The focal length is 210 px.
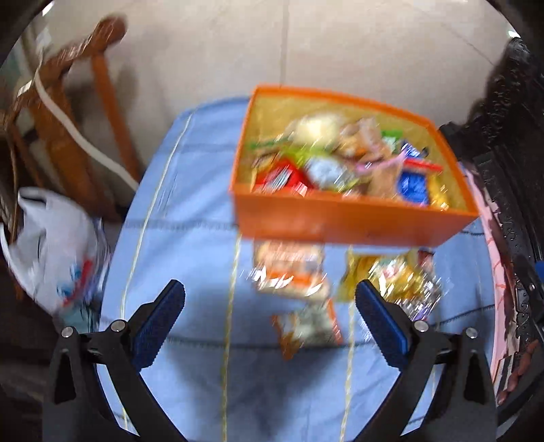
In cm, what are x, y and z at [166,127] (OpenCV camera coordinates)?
(-28.7, -27.2, 48.8)

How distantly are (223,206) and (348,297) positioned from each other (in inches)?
9.18

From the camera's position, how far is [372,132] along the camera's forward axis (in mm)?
304

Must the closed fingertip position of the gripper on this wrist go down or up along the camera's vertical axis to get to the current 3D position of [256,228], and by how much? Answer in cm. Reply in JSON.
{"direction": "up", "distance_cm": 3.0}

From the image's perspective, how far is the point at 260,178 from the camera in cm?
31.0

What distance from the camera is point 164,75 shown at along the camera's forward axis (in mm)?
347

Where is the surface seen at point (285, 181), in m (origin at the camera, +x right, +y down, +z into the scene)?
(0.021, -0.057, 0.274)

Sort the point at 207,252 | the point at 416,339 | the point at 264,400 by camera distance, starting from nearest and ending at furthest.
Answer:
the point at 416,339, the point at 264,400, the point at 207,252

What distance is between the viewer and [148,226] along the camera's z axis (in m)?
0.303

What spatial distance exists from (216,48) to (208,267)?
42.1 centimetres

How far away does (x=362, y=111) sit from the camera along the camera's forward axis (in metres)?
0.308

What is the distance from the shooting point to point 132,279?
10.27 inches

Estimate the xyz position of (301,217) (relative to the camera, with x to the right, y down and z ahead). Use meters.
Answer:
(0.035, -0.008, 0.233)

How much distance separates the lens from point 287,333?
24.1 centimetres

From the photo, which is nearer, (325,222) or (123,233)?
(325,222)

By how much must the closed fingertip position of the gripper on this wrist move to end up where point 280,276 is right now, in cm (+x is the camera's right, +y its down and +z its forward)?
(1.2, 2.3, 10.1)

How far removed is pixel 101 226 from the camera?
20.44 inches

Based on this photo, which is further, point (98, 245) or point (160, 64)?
point (98, 245)

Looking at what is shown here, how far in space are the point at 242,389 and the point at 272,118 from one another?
0.426m

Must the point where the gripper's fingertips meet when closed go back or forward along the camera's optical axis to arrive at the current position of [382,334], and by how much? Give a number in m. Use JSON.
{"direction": "back", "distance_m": 0.057}

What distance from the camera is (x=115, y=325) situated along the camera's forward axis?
6.0cm

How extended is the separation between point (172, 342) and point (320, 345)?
0.196m

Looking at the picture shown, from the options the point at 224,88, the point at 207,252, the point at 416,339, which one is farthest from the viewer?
the point at 224,88

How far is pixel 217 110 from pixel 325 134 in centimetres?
30.4

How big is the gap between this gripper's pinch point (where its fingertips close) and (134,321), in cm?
8.5

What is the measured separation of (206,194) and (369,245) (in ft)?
0.899

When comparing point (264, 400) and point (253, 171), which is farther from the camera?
point (253, 171)
